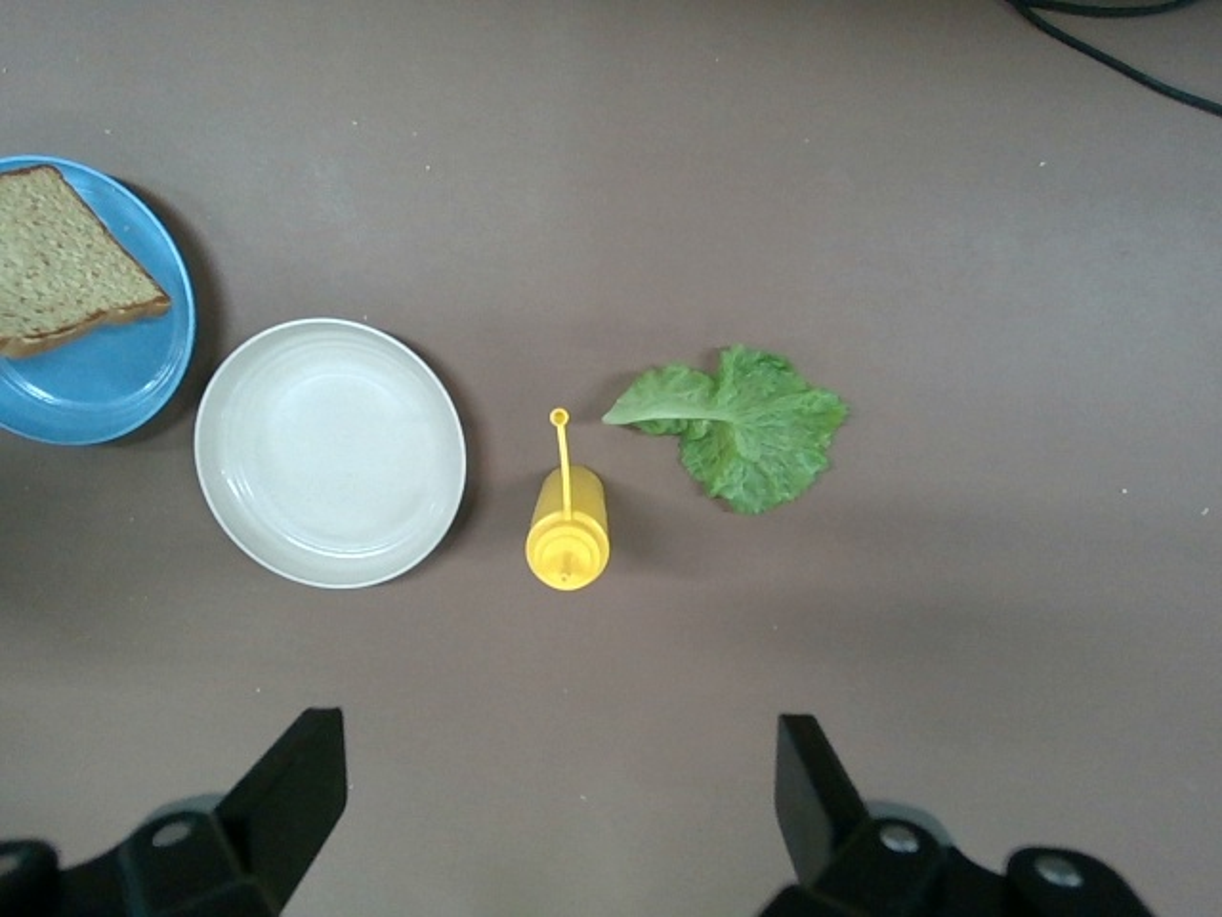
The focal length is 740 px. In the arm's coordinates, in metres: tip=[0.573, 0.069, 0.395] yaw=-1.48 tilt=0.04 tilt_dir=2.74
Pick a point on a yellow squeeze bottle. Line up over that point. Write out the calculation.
Yellow squeeze bottle: at (566, 528)
Going straight down, the gripper lands at: (606, 460)
Error right in the picture ≈ -0.020 m
Error up in the picture ≈ -0.015 m
Picture right, in the arm's axes = (cos(yaw), sin(yaw)) = (cos(-1.48), sin(-1.48)) = (0.091, -0.996)
Picture up, in the arm's axes = (-sin(yaw), cos(yaw)) = (0.996, 0.091)
Move = error right × picture right + error up × picture up = -0.020 × (0.091, -0.996) + (-0.015) × (0.996, 0.091) = (-0.017, 0.019) m
Target = tip + move = (0.573, 0.069) + (-0.017, 0.019) = (0.556, 0.088) m
Distance to move = √((-0.017)² + 0.019²) = 0.025 m
Lined up before the move (within 0.02 m)? 0.025 ≥ 0.02, so no
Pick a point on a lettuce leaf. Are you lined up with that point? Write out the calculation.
Lettuce leaf: at (743, 425)
Going straight down, the gripper lands at: (606, 460)
Error right in the picture ≈ 0.099 m
Error up in the picture ≈ 0.028 m
Picture right, in the arm's axes = (cos(yaw), sin(yaw)) = (cos(-1.48), sin(-1.48)) = (0.091, -0.996)
Picture up, in the arm's axes = (-sin(yaw), cos(yaw)) = (0.996, 0.091)
Move = error right × picture right + error up × picture up = 0.099 × (0.091, -0.996) + 0.028 × (0.996, 0.091) = (0.037, -0.096) m
Target = tip + move = (0.573, 0.069) + (0.037, -0.096) = (0.610, -0.027) m
Distance to move = √(0.037² + (-0.096)²) = 0.103 m
Lined up (within 0.02 m)? 0.103 ≥ 0.02, so no
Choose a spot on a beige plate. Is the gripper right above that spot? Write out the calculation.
Beige plate: at (329, 451)
Going straight down, the gripper lands at: (606, 460)
Error right in the picture ≈ -0.207 m
Error up in the picture ≈ 0.011 m
Picture right, in the arm's axes = (cos(yaw), sin(yaw)) = (cos(-1.48), sin(-1.48)) = (0.091, -0.996)
Picture up, in the arm's axes = (-sin(yaw), cos(yaw)) = (0.996, 0.091)
Move = error right × picture right + error up × picture up = -0.207 × (0.091, -0.996) + 0.011 × (0.996, 0.091) = (-0.008, 0.207) m
Target = tip + move = (0.573, 0.069) + (-0.008, 0.207) = (0.565, 0.276) m
Distance to move = √((-0.008)² + 0.207²) = 0.207 m
Lined up (within 0.02 m)? 0.207 ≥ 0.02, so no
